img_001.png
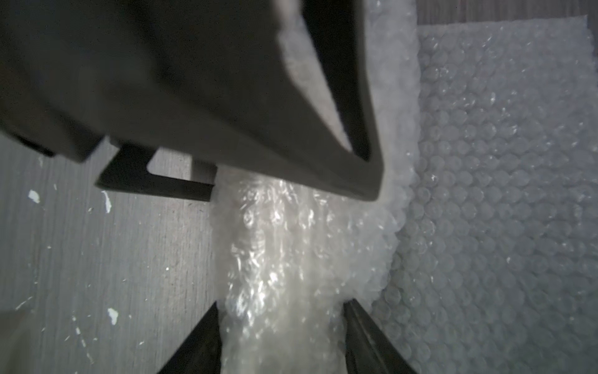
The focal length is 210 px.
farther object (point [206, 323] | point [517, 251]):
point [517, 251]
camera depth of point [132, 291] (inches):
5.8
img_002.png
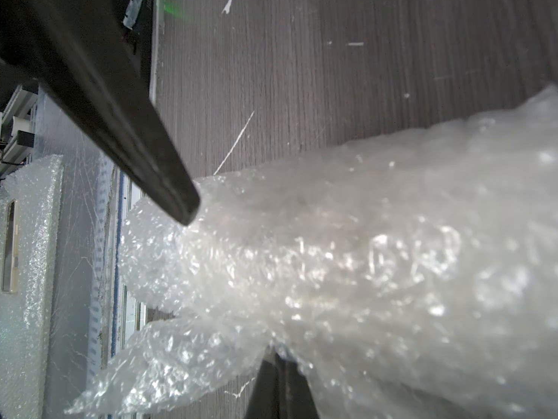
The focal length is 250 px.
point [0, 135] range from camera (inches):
27.3
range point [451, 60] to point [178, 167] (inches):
4.7
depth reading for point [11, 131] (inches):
26.6
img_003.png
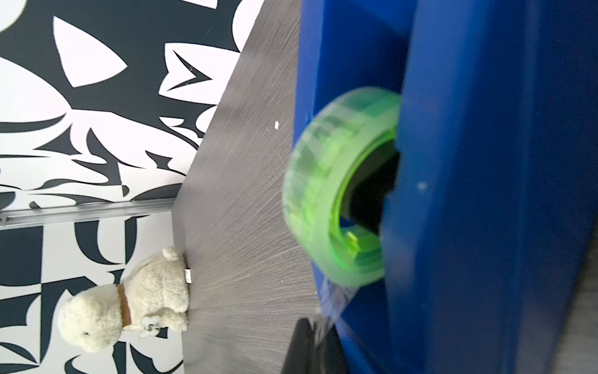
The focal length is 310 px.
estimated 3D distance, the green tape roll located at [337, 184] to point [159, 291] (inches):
27.2
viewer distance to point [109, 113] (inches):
18.5
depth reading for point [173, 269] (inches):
26.7
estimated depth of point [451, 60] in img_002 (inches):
4.3
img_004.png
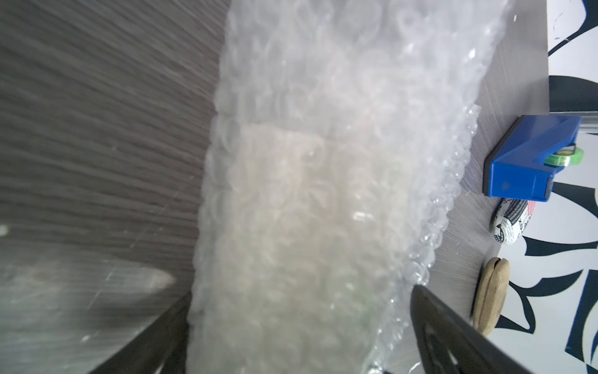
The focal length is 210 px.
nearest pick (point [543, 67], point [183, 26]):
point [183, 26]
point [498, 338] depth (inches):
19.3
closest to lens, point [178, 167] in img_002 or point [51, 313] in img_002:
point [178, 167] in img_002
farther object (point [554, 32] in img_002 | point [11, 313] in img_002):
point [11, 313] in img_002
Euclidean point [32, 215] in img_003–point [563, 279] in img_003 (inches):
40.0
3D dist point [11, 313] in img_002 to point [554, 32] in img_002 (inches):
28.4
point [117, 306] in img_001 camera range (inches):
5.8
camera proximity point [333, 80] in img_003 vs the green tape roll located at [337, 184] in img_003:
green tape roll located at [337, 184] in img_003
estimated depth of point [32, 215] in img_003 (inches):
31.6
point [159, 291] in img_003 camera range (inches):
26.1
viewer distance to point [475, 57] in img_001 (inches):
5.3
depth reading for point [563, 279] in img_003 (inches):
3.1
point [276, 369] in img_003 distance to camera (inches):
11.9
